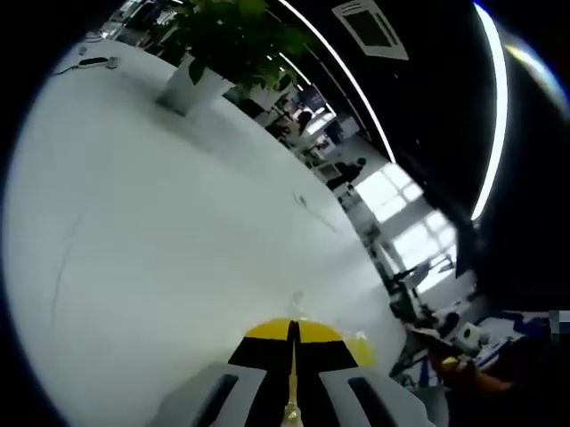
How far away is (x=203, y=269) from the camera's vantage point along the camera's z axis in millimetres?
184

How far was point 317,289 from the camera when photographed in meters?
0.355

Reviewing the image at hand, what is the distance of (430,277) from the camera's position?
3.619 metres

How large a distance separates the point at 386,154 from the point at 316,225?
6.120 meters

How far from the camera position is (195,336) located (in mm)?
132

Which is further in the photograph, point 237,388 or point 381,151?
point 381,151

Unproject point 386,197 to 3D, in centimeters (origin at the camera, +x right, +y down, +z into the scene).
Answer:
(268.2, -103.3, 496.1)

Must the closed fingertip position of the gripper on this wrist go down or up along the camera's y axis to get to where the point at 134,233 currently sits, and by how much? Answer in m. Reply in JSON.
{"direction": "up", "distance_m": 0.050}

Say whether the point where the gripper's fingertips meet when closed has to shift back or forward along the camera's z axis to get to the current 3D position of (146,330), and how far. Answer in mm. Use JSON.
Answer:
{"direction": "back", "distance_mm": 26}

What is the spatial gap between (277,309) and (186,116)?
44.7 cm

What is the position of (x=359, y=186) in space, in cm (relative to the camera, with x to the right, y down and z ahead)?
(202.3, -144.5, 554.6)

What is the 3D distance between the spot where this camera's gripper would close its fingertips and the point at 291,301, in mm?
158

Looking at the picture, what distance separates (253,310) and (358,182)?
601.0 cm

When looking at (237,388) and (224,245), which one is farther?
(224,245)

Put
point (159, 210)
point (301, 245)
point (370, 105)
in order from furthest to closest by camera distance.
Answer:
point (370, 105), point (301, 245), point (159, 210)

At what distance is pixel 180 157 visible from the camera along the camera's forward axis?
24.7cm

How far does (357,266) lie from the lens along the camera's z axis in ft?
2.341

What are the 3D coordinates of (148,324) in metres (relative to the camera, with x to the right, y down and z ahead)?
(-0.117, 0.073, 0.103)

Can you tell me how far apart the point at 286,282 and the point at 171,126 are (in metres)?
0.361

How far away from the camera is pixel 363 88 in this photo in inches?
127.02

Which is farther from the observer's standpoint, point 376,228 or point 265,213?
point 376,228

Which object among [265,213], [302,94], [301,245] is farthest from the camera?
[302,94]

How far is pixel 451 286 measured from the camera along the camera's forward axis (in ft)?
10.609

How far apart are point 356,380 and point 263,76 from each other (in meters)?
0.510

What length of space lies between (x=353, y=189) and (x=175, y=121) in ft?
16.104

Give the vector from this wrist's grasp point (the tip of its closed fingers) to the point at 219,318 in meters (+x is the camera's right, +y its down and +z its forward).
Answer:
(-0.073, 0.036, 0.040)

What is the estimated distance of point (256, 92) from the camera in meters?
1.943
